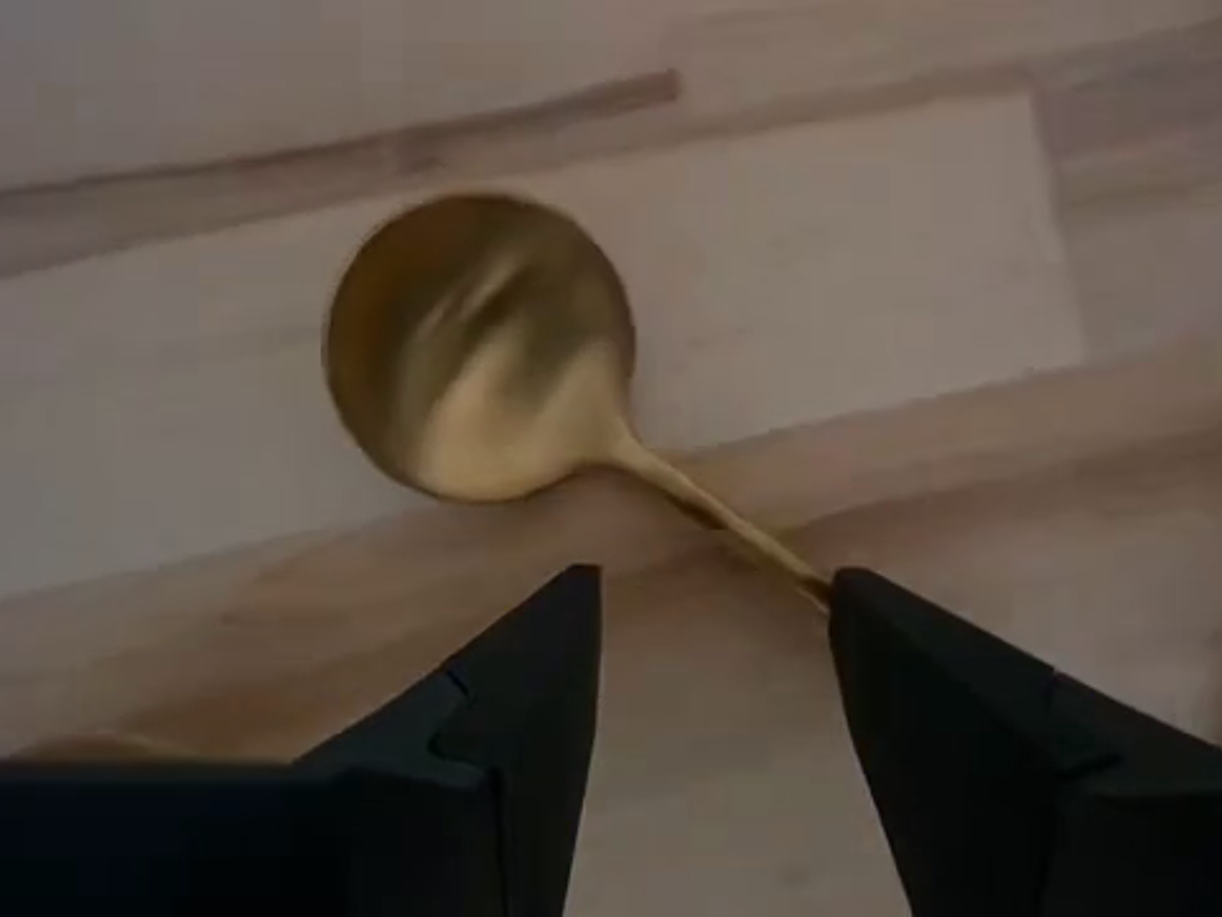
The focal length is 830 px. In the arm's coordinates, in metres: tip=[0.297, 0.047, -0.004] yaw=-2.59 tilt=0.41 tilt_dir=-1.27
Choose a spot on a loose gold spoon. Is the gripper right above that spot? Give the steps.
Loose gold spoon: pixel (500, 360)
Spot straight below the gripper: (718, 602)
Error right in the picture ≈ -0.029 m
Error up in the picture ≈ 0.032 m
Picture right, in the arm's axes = (cos(yaw), sin(yaw)) = (cos(-2.59), sin(-2.59)) = (-0.852, -0.524)
Picture up, in the arm's axes = (-sin(yaw), cos(yaw)) = (0.524, -0.852)
Move = error right × picture right + error up × picture up = -0.029 × (-0.852, -0.524) + 0.032 × (0.524, -0.852) = (0.041, -0.012) m
New position = tip + move = (0.297, 0.047) + (0.041, -0.012) = (0.338, 0.035) m
Distance to move = √(0.041² + (-0.012)²) = 0.043 m
Lined up (within 0.02 m)? 0.043 ≥ 0.02, so no
